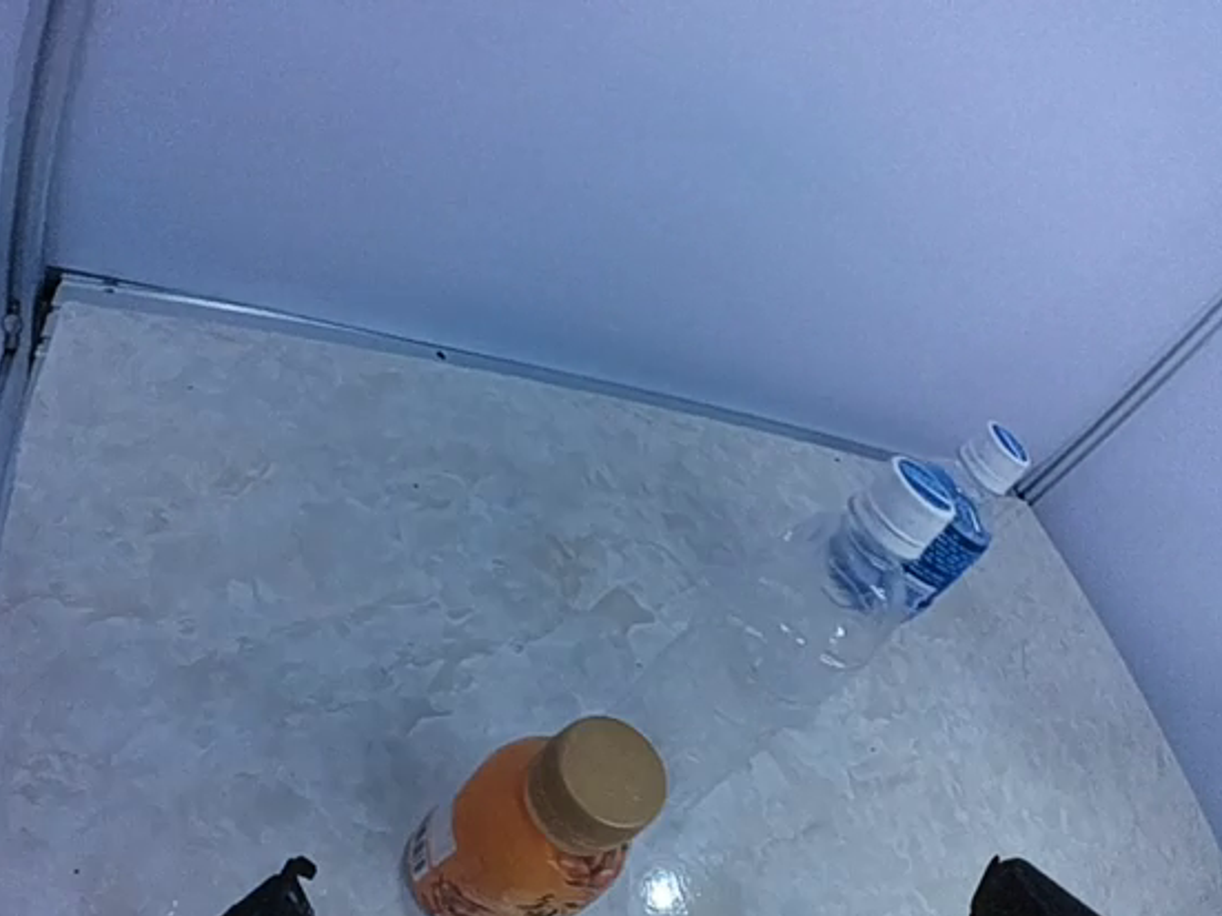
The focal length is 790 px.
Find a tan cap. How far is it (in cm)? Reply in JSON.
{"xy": [597, 786], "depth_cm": 22.2}
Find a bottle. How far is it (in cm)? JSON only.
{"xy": [528, 843], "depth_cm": 23.1}
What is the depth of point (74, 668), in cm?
25.6
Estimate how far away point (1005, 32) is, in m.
0.448
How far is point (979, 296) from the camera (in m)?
0.689
